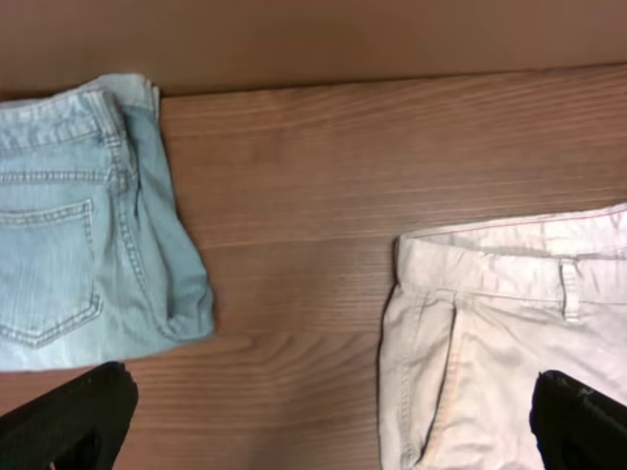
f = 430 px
Viewed in portrait after a clockwise quarter-turn, does the shorts located at column 597, row 294 lie toward the top or bottom?
Bottom.

If only the left half of the picture were blacked out, would the shorts located at column 597, row 294 be mostly blacked out too?
No.

